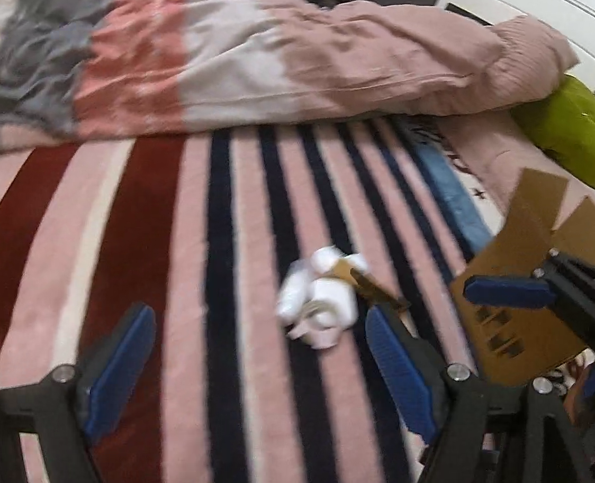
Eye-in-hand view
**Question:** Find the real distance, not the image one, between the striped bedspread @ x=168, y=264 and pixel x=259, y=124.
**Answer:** 0.294 metres

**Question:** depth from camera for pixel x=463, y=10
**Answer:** 0.957 metres

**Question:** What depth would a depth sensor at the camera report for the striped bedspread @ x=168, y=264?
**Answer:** 0.287 metres

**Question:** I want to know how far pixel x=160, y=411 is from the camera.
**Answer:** 0.203 metres

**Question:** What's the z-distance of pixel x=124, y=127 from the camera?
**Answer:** 0.374 metres

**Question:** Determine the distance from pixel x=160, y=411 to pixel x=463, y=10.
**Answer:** 1.534 metres

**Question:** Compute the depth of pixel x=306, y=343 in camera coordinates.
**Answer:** 0.280 metres

